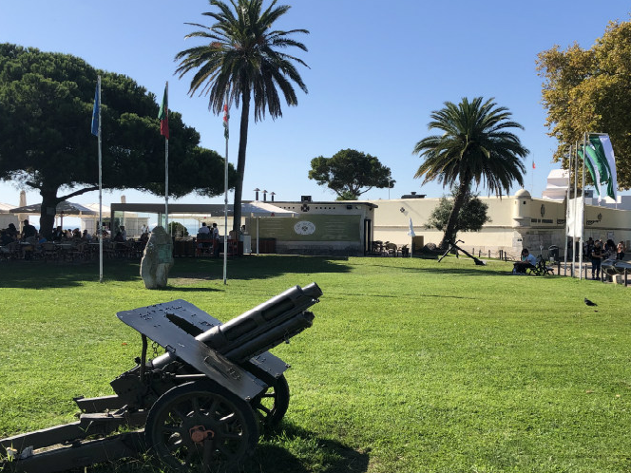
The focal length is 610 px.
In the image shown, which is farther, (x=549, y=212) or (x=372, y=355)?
(x=549, y=212)

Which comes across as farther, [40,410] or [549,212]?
[549,212]

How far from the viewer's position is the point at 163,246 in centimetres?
1629

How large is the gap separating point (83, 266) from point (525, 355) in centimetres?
1912

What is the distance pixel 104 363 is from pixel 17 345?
1853 millimetres

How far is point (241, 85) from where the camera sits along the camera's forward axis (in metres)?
30.5

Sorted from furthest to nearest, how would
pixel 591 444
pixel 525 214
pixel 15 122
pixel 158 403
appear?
pixel 525 214 > pixel 15 122 > pixel 591 444 > pixel 158 403

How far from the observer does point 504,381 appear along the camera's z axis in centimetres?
646

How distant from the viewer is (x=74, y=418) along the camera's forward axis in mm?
5150

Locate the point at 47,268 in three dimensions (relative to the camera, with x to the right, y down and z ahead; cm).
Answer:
(-939, 113, 2179)

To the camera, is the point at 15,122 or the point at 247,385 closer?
the point at 247,385

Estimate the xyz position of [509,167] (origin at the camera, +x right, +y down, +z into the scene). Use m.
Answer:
(10.90, -3.85, 33.78)

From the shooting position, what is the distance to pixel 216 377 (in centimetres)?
362

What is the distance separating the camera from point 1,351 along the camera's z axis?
305 inches

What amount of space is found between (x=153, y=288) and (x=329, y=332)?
8025 millimetres

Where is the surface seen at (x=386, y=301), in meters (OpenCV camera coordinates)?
(1.63, 1.49, 13.83)

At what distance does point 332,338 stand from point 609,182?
1488 cm

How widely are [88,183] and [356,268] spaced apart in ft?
49.4

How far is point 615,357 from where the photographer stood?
25.3 ft

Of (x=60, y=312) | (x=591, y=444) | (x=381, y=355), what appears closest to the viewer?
(x=591, y=444)

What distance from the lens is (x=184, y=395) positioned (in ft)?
12.2

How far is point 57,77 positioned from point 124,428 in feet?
97.1

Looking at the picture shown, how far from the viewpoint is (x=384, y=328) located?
392 inches
